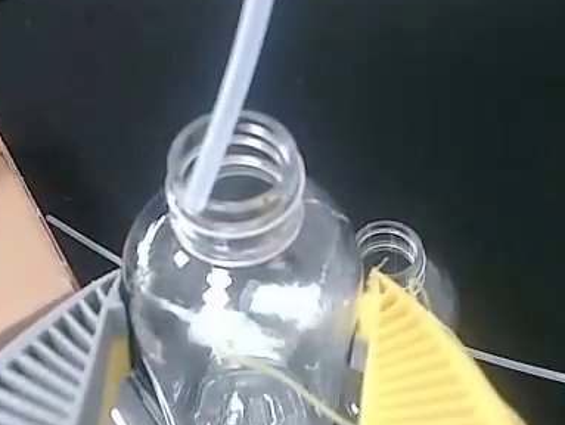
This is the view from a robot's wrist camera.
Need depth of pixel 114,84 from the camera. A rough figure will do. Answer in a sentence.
It's 41 centimeters away.
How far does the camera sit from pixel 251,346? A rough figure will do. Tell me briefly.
Roughly 11 centimeters.
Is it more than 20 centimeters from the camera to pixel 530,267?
yep
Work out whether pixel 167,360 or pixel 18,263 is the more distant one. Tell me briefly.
Pixel 18,263, by depth.
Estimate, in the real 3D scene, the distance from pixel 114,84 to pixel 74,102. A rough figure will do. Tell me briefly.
Just about 3 centimeters.
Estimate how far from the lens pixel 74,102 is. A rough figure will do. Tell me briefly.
Close to 41 centimeters.
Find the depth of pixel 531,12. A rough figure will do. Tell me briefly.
Somewhere near 40 centimeters.
